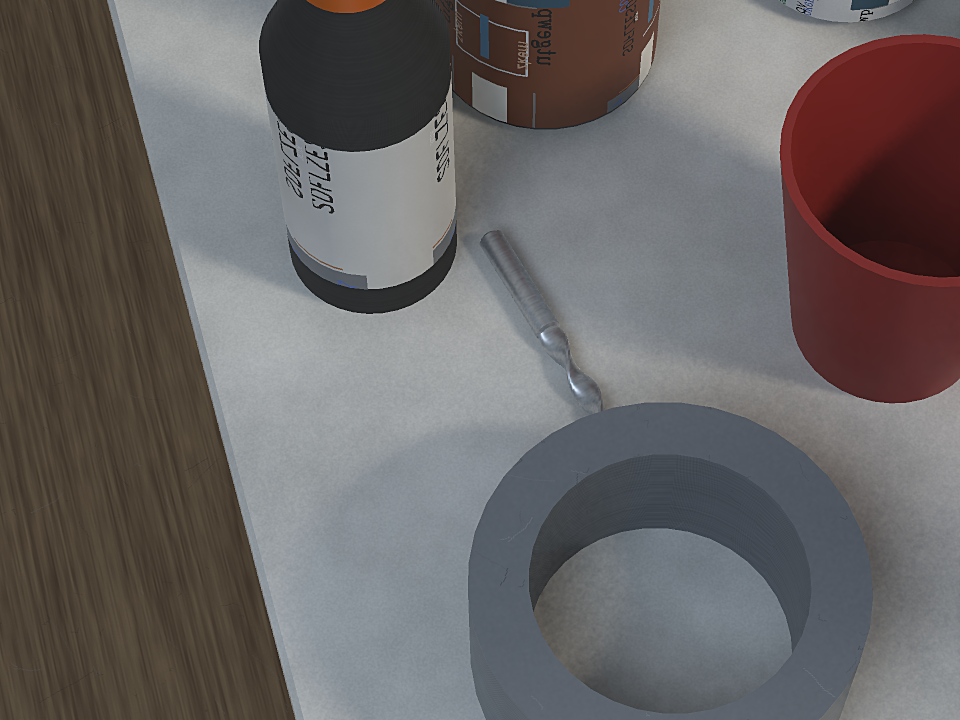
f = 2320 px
Query: What depth would a depth sensor at the camera report for pixel (895, 81) (cm)? Format: JSON
Result: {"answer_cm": 67.0}
Query: depth of pixel (510, 606)
Measure in cm. Format: JSON
Result: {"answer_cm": 62.0}
Query: How far away from the viewer does pixel (717, 524) sit (cm)? Format: JSON
Result: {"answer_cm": 67.1}
Query: Pixel (717, 524) and pixel (895, 81): distance (cm)? Format: JSON
Result: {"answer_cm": 13.8}
Query: Estimate depth: pixel (893, 371). Measure in cm. Format: JSON
Result: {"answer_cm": 67.9}
Query: Distance of pixel (338, 531) from the lens (cm)? Format: JSON
Result: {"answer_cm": 68.4}
